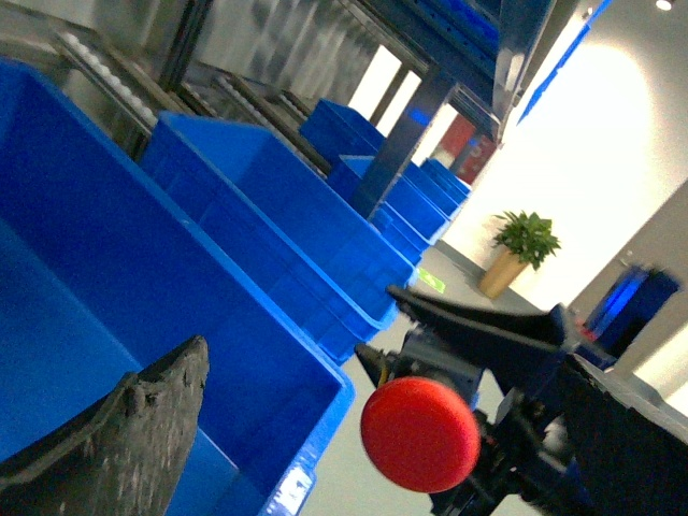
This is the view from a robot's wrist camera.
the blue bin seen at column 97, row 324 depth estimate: 46.9 cm
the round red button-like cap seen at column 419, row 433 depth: 17.2 cm
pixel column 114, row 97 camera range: 95.7 cm
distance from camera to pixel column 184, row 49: 109.1 cm
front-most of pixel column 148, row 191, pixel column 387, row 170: pixel column 148, row 191
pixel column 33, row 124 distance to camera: 43.8 cm
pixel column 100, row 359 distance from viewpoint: 44.2 cm
